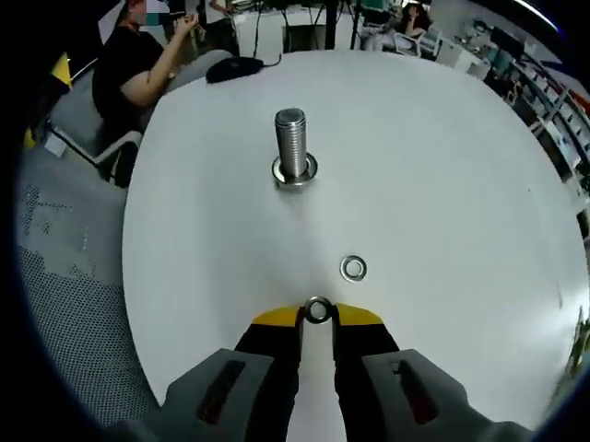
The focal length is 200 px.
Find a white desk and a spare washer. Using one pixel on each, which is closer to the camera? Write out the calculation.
White desk: pixel (442, 184), depth ≈ 16.8 cm
Spare washer: pixel (352, 269), depth ≈ 13.5 cm
Compare the depths: 13.5 < 16.8
Closer to the camera: spare washer
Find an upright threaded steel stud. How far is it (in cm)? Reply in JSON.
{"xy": [291, 145], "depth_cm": 12.1}
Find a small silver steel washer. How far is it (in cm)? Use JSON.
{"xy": [316, 310], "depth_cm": 12.3}
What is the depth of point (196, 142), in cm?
19.4
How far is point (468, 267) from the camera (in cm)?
13.1
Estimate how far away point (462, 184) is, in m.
0.170
